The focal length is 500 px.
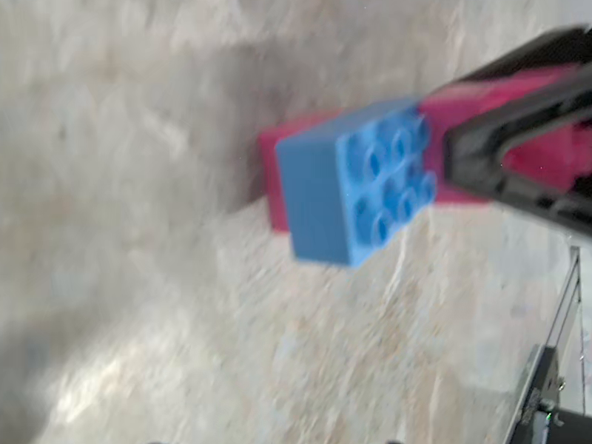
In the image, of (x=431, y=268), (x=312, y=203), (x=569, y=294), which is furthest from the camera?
(x=569, y=294)

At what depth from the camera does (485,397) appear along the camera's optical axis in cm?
35.6

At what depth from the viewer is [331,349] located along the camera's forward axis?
19.3 centimetres

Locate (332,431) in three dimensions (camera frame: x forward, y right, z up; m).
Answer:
(0.196, 0.013, -0.074)

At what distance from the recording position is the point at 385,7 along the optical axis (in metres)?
0.21

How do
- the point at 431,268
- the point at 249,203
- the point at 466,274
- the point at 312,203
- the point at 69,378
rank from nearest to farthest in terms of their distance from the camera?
1. the point at 69,378
2. the point at 312,203
3. the point at 249,203
4. the point at 431,268
5. the point at 466,274

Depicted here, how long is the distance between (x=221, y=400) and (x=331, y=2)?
0.434ft

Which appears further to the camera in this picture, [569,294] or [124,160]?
[569,294]

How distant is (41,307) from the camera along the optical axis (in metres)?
0.10

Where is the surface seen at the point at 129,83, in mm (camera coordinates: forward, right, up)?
(113, -39, 31)

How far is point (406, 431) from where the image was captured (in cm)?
25.2

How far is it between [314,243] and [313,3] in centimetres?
8.5

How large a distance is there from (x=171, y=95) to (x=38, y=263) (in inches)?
1.93

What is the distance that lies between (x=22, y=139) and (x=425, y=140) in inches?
4.09

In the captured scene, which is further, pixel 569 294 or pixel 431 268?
pixel 569 294

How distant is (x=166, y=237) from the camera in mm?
125

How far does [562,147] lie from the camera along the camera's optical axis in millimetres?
148

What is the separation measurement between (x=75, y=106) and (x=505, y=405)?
0.40m

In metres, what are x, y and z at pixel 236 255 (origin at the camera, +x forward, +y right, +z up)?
(0.146, -0.018, -0.009)

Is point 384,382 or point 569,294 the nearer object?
point 384,382

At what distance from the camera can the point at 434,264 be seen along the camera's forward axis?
27.1 centimetres

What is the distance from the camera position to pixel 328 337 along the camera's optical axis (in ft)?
0.62

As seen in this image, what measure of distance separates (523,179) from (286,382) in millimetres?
95
